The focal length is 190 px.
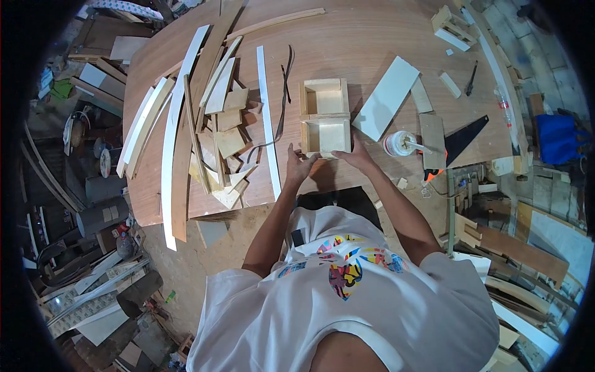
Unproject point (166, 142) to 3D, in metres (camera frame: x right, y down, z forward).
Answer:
(-0.643, -0.228, 0.668)

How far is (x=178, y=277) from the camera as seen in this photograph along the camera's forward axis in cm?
172.1

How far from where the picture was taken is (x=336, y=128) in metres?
0.60

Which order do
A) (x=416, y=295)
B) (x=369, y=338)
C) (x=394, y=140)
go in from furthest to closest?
(x=394, y=140)
(x=416, y=295)
(x=369, y=338)

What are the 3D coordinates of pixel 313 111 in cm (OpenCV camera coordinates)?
(1.8, -27.7, 61.0)

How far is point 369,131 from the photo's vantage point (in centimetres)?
60.7

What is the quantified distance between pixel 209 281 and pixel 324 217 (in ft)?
1.09

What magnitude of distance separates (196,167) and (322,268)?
0.64 m

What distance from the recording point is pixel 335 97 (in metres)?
0.58

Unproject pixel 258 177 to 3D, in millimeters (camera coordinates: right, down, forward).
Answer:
(-178, -56, 677)

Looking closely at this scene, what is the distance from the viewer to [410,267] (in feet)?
0.84

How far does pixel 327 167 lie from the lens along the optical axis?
65.3cm

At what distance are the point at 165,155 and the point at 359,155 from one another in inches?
32.11

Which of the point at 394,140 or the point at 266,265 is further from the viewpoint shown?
the point at 394,140

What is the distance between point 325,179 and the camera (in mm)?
660

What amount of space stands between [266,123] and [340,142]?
27.0cm

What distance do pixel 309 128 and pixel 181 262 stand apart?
6.553 ft

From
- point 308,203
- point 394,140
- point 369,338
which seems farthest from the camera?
point 308,203

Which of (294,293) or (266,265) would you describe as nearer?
(294,293)

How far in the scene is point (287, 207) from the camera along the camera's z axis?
0.48m

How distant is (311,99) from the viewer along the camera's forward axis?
605mm

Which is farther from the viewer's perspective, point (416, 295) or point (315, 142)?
point (315, 142)

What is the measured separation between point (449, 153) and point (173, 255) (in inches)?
94.45
